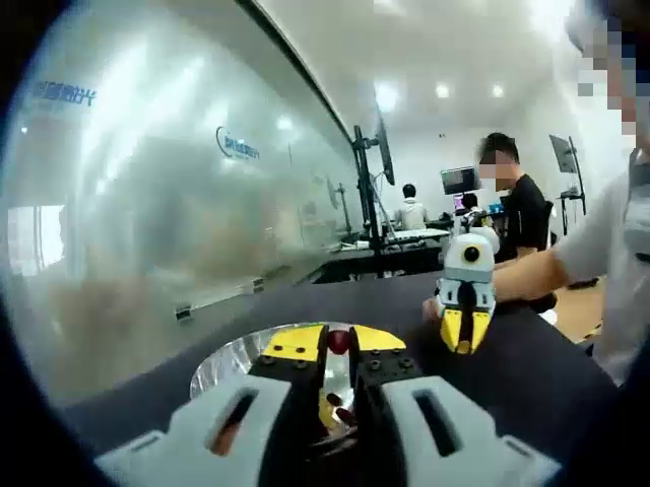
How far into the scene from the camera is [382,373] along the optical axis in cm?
6.6

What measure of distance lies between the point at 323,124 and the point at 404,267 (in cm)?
154.9

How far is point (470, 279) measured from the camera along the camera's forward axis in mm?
259

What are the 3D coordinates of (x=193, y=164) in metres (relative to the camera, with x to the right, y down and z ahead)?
(-0.372, -0.190, 0.472)

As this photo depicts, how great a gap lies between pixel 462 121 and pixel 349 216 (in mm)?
2722

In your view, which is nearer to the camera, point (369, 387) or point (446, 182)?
point (369, 387)

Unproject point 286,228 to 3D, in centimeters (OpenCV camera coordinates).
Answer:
(-21.5, -3.1, 103.7)

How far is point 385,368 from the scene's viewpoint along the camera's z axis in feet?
0.227

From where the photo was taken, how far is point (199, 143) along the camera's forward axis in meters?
0.488

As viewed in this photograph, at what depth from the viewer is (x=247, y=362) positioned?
205 millimetres

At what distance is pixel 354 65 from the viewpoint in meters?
1.642

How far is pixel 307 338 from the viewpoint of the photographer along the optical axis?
9.1 cm

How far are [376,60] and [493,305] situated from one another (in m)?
2.300

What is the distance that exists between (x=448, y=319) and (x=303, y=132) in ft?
4.739

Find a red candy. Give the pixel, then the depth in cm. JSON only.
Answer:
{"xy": [338, 341], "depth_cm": 11.2}

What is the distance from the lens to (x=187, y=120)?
0.432 meters

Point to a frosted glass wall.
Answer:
(152,223)

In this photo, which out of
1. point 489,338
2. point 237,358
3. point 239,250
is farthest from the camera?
point 239,250

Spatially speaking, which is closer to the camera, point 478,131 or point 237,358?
point 237,358

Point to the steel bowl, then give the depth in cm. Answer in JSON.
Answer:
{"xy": [230, 367], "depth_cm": 18.7}
